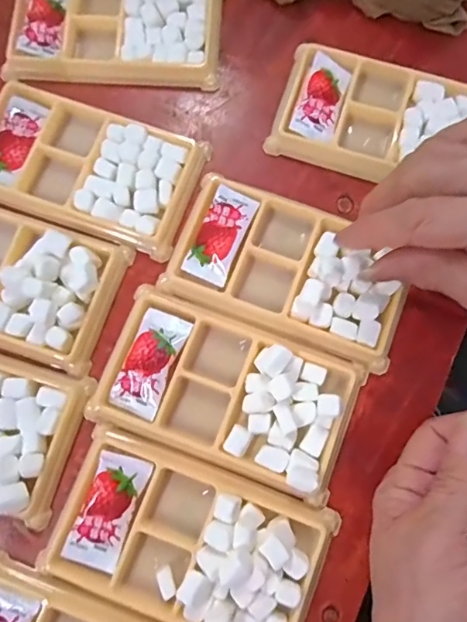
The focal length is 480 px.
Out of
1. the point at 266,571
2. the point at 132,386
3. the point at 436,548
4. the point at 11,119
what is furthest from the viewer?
the point at 11,119

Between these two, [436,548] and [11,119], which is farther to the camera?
[11,119]

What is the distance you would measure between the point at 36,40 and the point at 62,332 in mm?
191

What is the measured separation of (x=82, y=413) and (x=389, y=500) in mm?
165

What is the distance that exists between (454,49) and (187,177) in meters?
0.200

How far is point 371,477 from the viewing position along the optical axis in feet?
0.852

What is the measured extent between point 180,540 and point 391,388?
0.139 m

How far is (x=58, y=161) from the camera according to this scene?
0.996 feet

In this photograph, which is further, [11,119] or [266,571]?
[11,119]

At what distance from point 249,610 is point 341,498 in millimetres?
71

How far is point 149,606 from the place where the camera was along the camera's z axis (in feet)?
0.798

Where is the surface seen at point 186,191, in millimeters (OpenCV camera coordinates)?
(-28, -73, 295)

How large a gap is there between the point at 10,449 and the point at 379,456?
0.196 metres

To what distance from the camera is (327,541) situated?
24.6 centimetres

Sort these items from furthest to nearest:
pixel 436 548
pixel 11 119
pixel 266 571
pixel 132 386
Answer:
pixel 11 119, pixel 132 386, pixel 266 571, pixel 436 548

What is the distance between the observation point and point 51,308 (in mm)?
267

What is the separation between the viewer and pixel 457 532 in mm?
197

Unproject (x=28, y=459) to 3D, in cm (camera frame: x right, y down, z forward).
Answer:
(-10.6, 7.7, 25.2)

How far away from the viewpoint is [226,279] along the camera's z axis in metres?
0.277

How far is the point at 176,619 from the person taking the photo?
23.8 centimetres

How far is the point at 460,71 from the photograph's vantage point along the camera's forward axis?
314mm

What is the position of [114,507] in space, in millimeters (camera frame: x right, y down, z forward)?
(-61, 101, 250)

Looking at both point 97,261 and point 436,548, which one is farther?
point 97,261
